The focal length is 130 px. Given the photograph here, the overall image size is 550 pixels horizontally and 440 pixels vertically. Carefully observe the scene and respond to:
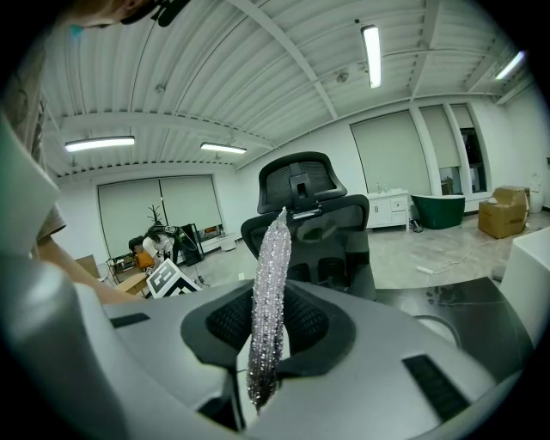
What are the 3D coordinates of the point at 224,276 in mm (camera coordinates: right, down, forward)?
(-866, 1047, 2112)

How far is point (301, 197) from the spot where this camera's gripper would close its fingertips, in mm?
320

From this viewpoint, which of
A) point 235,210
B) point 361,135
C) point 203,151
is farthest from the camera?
point 235,210

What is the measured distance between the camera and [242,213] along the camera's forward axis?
4.883 m

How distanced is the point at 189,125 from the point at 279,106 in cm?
172.6

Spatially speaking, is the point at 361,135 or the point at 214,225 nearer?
the point at 361,135

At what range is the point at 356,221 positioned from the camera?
458 mm

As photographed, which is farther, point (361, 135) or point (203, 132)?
point (361, 135)

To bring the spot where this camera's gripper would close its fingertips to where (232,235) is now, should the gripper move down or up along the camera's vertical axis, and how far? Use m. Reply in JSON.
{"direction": "down", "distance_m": 0.529}

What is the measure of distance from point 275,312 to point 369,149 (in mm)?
3592

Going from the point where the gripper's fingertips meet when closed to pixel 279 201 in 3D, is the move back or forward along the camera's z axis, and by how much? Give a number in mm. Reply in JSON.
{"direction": "forward", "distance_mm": 345}

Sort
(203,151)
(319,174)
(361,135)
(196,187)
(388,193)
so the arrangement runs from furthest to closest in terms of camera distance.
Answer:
1. (196,187)
2. (203,151)
3. (361,135)
4. (388,193)
5. (319,174)

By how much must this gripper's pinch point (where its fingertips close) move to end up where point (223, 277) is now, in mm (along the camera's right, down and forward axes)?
(-865, 999, 1979)

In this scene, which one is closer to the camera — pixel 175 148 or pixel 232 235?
pixel 175 148

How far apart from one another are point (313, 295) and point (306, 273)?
0.567 m

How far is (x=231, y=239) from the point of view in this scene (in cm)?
374.0

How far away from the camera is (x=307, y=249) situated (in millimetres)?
517

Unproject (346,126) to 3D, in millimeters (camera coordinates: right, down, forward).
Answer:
(1762, -2184, 2509)

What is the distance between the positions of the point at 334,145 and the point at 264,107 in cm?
186.8

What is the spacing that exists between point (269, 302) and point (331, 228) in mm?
446

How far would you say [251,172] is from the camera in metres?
4.401

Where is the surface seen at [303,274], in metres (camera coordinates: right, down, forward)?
(0.144, 0.273, 0.582)

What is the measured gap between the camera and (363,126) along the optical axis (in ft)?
7.597

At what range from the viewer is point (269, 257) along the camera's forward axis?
0.094m

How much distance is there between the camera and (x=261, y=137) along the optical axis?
3228mm

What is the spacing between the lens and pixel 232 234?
4.136 m

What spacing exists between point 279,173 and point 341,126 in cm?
337.0
